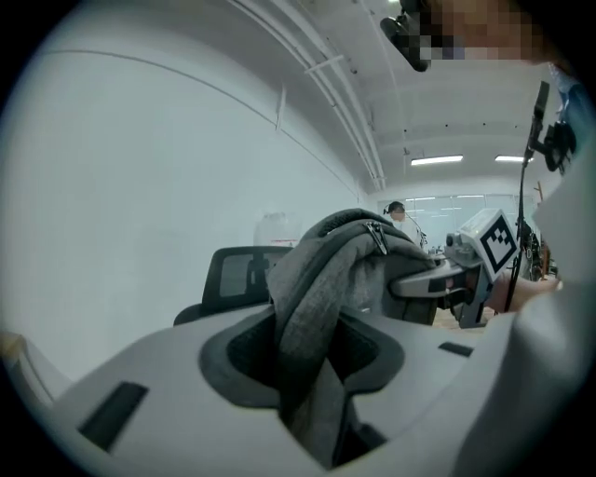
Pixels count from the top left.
Query: Which of these is closer to the viewer: point (x=339, y=137) or point (x=184, y=300)?
Result: Point (x=184, y=300)
Query: Determine whether point (x=418, y=292) is positioned farther from the camera than point (x=349, y=165). Return a boolean.
Result: False
Query: Say which is more distant from the camera: point (x=219, y=289) or point (x=335, y=194).
Result: Point (x=335, y=194)
Query: For this image, determine the depth of point (x=215, y=301).
Result: Approximately 11.9 inches
Query: Work out how far point (x=219, y=289) is from point (x=184, y=300).
Result: Approximately 15.1 inches
